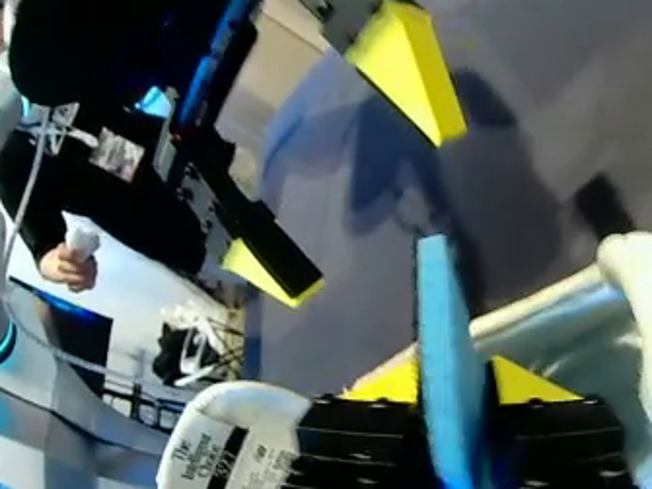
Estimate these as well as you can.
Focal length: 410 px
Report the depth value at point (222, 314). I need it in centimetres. Approx. 307.2 centimetres.
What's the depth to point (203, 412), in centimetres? Approx. 13.4 centimetres.
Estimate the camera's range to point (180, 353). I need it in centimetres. Approx. 228.6 centimetres.
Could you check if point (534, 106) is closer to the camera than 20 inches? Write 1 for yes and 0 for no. 1
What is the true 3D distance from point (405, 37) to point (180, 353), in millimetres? Approx. 2475 millimetres.
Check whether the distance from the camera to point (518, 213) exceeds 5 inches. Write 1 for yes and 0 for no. 1
